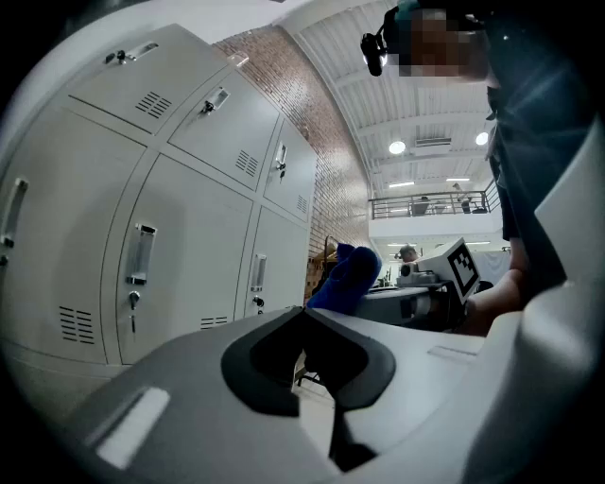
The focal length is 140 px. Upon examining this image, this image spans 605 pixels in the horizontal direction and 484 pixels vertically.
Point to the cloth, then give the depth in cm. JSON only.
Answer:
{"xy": [345, 280], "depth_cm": 11.6}

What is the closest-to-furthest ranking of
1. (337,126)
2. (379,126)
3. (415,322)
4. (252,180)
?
(415,322) < (252,180) < (337,126) < (379,126)

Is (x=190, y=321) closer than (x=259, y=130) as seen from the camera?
Yes

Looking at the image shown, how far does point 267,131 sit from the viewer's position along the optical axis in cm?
43.3

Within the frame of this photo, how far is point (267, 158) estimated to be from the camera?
437mm

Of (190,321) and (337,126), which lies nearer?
(190,321)

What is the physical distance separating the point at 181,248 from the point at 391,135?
5.919 meters

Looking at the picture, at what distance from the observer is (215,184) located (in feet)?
0.970

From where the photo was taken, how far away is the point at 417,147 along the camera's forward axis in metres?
3.724

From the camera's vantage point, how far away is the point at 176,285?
0.722ft

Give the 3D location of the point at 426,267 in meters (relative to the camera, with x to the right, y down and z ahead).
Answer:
(0.161, 0.035, 0.149)

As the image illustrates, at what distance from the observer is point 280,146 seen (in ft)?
1.617

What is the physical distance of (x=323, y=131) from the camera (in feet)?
6.581

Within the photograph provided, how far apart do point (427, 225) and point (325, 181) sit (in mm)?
4247

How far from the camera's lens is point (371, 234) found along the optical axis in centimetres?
461.2

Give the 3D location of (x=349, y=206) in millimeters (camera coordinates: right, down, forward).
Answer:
(962, -703, 2798)

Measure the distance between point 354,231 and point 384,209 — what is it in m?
2.854

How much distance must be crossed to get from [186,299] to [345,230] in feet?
8.356

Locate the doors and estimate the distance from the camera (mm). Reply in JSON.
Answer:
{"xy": [180, 255], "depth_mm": 231}
